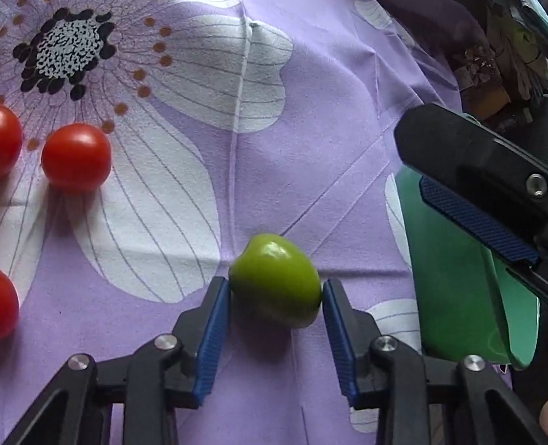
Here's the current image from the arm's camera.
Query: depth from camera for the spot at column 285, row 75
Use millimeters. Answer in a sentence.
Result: The spot at column 285, row 75 sits about 157 millimeters away.
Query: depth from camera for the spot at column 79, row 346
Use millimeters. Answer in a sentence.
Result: I'd say 89 millimeters.
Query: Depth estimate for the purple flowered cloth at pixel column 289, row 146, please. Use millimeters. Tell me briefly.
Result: 156 millimeters from the camera.
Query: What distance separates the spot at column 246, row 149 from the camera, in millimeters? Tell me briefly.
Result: Estimated at 146 millimeters.
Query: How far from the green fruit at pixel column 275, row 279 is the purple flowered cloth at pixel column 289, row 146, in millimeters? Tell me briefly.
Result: Close to 77 millimeters.
